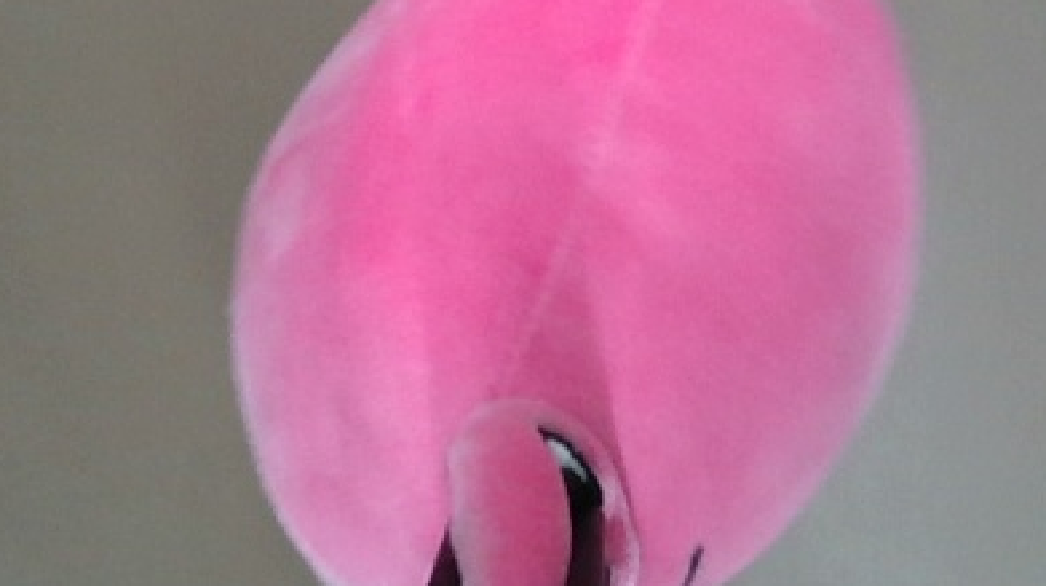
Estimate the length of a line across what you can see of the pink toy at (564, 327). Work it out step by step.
True span ≈ 12.4 cm
Edges: (293, 112), (796, 511)
Apparent span = √((796 - 293)² + (511 - 112)²) = 642 px
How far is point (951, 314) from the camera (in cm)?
46.2
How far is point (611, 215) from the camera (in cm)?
17.6
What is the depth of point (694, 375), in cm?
17.7
